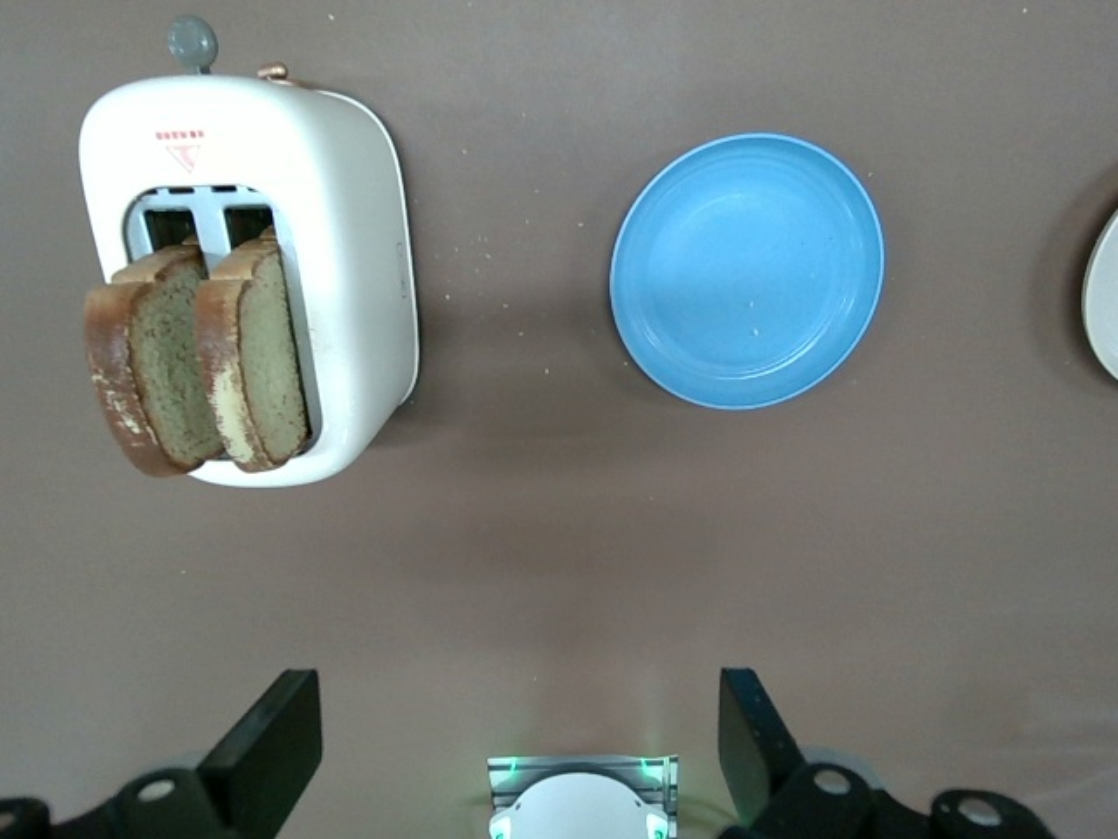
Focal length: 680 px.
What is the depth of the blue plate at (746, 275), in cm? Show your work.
True span ≈ 19.8 cm
Edge pixels: (746, 135), (746, 408)
Span in pixels = 408 - 135 = 273 px
Distance from the camera = focal length * true span / span in pixels = 680 * 19.8 / 273 = 49.3 cm
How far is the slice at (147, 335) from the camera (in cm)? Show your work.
True span ≈ 10.5 cm
Edge pixels: (140, 259), (160, 473)
Span in pixels = sqrt((160 - 140)^2 + (473 - 259)^2) = 215 px
Distance from the camera = focal length * true span / span in pixels = 680 * 10.5 / 215 = 33.2 cm
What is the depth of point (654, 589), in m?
0.618
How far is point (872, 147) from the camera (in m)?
0.479
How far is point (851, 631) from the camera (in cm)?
63.4
